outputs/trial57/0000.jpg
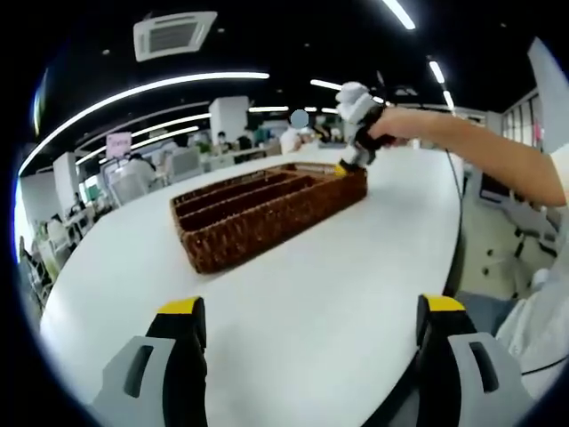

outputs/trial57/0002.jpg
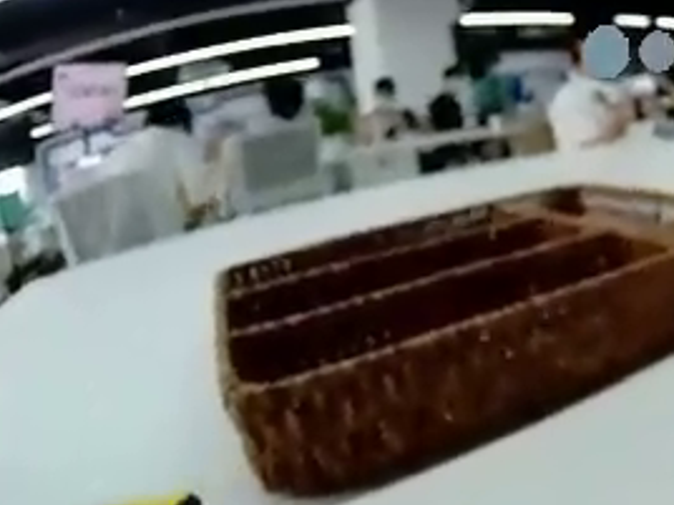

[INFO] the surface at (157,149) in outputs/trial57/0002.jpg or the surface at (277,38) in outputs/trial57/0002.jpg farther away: the surface at (277,38) in outputs/trial57/0002.jpg
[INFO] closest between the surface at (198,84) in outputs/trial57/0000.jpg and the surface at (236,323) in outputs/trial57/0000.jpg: the surface at (236,323) in outputs/trial57/0000.jpg
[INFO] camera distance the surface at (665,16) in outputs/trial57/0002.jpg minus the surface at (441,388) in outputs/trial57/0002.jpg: 372.5 centimetres
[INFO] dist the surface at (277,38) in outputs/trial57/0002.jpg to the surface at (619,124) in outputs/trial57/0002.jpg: 411.1 centimetres
